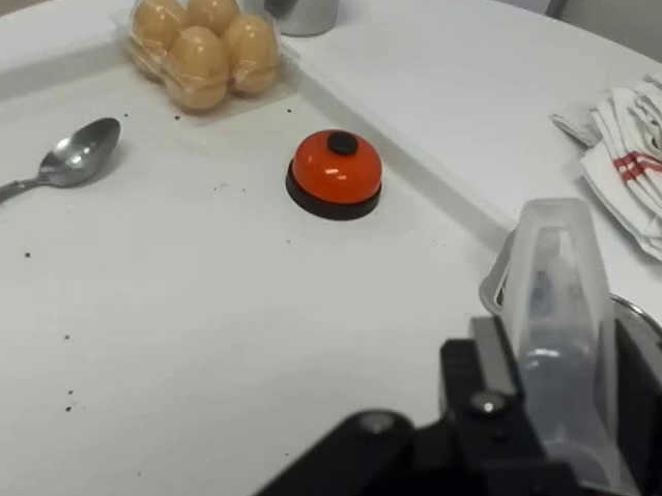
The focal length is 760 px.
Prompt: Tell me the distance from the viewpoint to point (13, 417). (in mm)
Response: 414 mm

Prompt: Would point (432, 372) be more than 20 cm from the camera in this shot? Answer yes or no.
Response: Yes

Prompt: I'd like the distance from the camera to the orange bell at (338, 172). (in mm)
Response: 529 mm

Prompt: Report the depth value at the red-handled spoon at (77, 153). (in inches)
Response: 20.7 in

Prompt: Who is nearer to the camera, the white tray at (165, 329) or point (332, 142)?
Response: The white tray at (165, 329)

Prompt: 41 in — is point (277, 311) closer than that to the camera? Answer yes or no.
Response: Yes

